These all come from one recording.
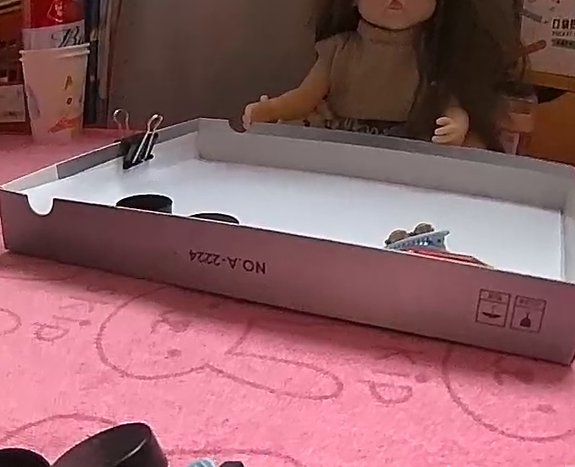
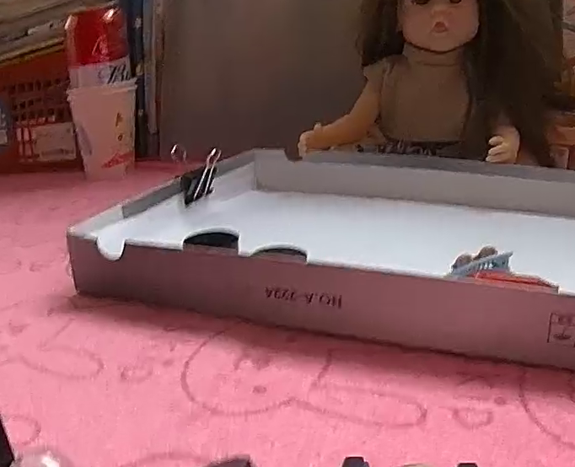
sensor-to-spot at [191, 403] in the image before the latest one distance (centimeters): 20.8
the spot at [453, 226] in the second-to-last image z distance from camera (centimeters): 38.1
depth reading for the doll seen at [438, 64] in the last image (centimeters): 50.3
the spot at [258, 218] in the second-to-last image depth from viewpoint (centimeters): 38.2
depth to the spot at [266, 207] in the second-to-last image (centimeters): 40.1
